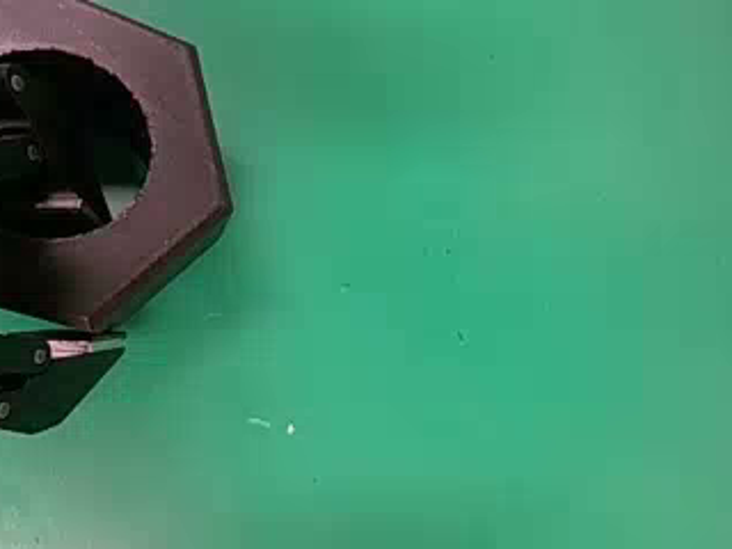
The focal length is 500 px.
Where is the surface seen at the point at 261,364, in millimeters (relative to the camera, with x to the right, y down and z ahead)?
(-48, 41, 222)

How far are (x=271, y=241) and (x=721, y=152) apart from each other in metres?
0.28

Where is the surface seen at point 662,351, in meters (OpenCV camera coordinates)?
(0.165, 0.043, 0.288)

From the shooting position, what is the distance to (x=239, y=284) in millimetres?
223

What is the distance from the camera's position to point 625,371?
27.9 centimetres

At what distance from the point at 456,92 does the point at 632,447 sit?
21.2 centimetres

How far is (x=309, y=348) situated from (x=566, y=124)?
190 mm

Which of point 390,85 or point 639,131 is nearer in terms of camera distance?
point 390,85

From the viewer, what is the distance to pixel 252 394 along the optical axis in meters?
0.22

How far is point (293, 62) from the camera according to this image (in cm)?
24.5

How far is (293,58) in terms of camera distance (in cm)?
24.5

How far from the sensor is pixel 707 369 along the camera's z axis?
29.6 cm

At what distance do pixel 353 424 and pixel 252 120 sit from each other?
0.15m

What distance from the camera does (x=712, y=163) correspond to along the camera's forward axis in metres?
0.31

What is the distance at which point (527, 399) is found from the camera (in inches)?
10.17

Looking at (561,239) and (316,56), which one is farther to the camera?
(561,239)

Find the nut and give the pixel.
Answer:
(179, 147)

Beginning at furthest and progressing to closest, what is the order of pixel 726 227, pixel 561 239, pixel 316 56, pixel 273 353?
pixel 726 227 > pixel 561 239 > pixel 316 56 > pixel 273 353
